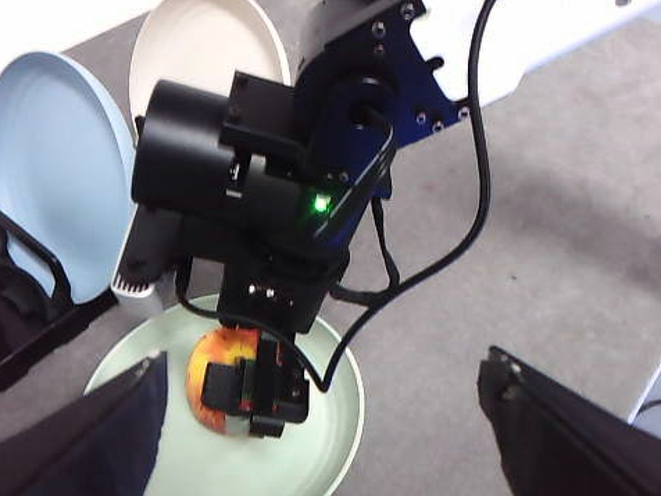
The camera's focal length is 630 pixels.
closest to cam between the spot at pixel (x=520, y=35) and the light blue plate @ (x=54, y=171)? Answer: The spot at pixel (x=520, y=35) is nearer the lens.
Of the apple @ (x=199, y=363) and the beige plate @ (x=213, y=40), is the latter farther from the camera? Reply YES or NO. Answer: YES.
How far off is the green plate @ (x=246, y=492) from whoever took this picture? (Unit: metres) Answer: 0.417 metres from the camera.
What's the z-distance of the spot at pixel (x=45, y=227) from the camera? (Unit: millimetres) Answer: The spot at pixel (x=45, y=227) sits about 534 millimetres away.
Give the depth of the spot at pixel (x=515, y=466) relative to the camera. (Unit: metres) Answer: 0.116 metres from the camera.
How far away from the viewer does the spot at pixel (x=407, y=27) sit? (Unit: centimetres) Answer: Looks like 25.6 centimetres.
